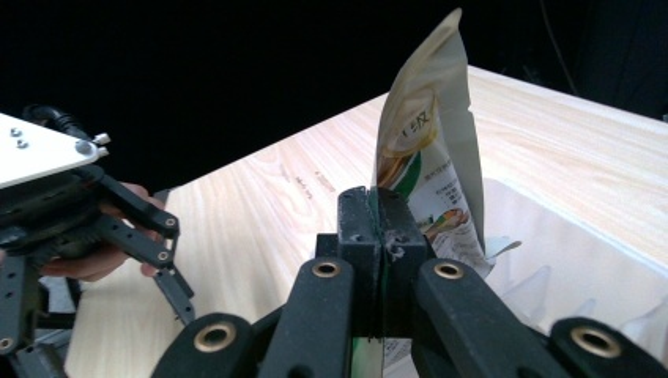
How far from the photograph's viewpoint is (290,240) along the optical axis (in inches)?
13.51

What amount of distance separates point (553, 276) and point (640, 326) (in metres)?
0.04

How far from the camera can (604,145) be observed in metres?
0.34

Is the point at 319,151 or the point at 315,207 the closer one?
the point at 315,207

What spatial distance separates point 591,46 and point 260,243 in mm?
1303

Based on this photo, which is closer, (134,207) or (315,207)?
(134,207)

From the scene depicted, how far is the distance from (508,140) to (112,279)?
45.6 centimetres

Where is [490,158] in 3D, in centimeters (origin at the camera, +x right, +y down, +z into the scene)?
(16.6, -3.2, 36.2)

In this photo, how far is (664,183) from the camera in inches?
11.18

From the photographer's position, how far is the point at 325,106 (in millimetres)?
1042

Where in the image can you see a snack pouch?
(429, 148)

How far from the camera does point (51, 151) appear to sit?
0.16 metres

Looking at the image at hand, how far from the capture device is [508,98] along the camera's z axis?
443 mm

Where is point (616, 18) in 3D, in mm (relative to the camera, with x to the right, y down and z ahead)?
(852, -515, 1026)

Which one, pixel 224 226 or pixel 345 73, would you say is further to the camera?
pixel 345 73

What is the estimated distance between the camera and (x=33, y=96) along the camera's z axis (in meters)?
0.80

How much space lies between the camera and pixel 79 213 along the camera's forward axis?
7.85 inches

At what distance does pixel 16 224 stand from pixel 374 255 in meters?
0.21
